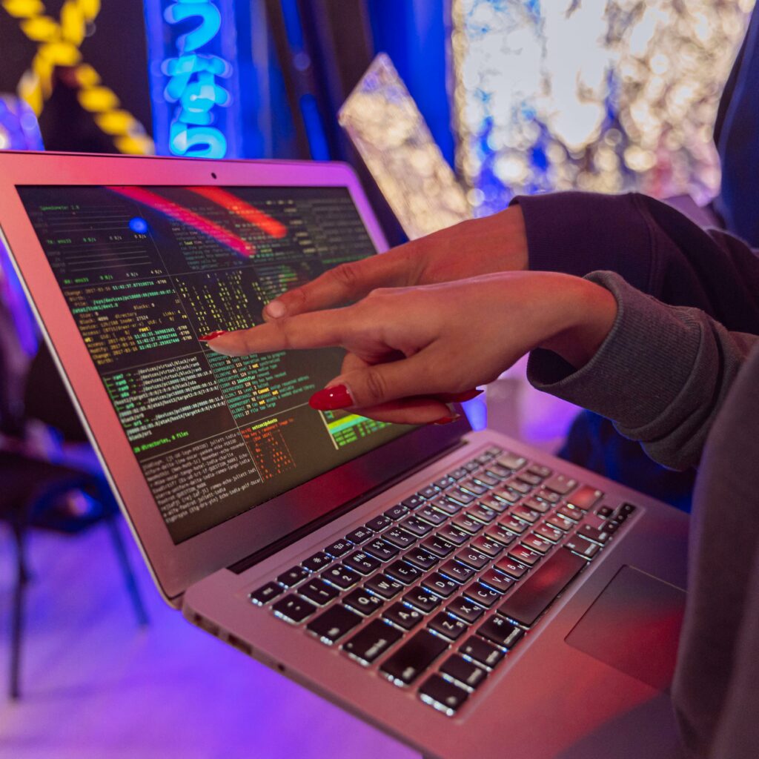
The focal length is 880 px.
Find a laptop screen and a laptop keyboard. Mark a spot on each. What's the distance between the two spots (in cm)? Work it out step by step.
Laptop screen: pixel (184, 298), depth ≈ 54.8 cm
Laptop keyboard: pixel (450, 574), depth ≈ 52.0 cm
Gap across the image ≈ 23.2 cm
Depth gap = 54.8 - 52.0 = 2.8 cm
Straight-line distance = √(gap across the image² + depth gap²) = √(23.2² + 2.8²) = 23.4 cm
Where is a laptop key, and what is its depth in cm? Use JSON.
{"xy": [542, 588], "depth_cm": 52.4}
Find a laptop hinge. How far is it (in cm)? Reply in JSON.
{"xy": [336, 513], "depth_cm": 57.1}
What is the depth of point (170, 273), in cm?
54.9
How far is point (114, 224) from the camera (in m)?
0.536
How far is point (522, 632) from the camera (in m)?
0.487
